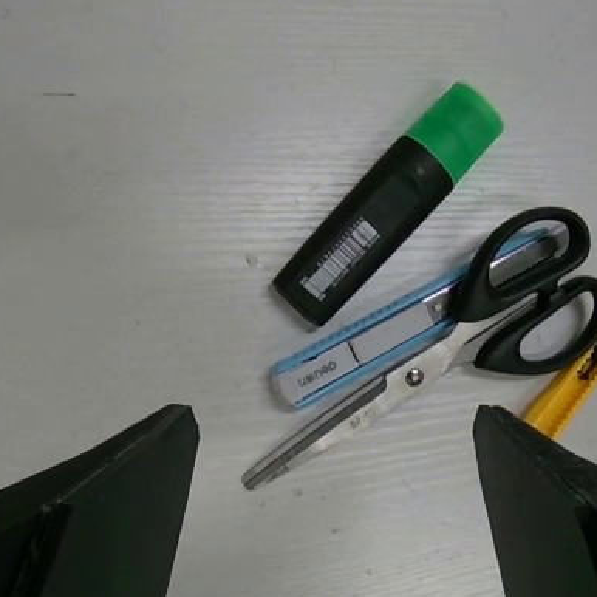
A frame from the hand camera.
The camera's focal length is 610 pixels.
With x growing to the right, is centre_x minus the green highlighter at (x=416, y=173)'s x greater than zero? no
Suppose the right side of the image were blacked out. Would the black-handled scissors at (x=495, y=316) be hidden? yes
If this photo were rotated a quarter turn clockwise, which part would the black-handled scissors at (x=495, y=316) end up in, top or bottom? bottom
